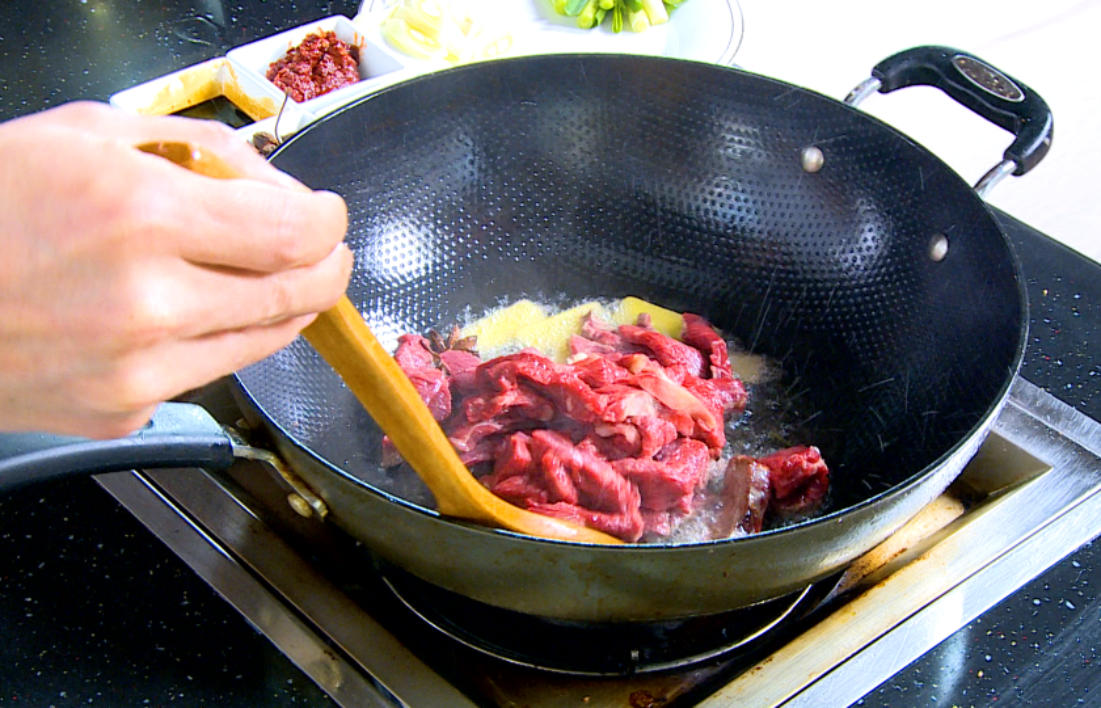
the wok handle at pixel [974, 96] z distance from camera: 61 cm
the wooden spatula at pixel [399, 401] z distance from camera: 43 cm
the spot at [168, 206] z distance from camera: 33 cm
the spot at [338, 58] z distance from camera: 81 cm
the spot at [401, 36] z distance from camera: 83 cm
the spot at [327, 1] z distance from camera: 90 cm
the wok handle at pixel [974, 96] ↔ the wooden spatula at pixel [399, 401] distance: 35 cm
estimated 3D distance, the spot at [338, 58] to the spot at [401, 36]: 5 cm
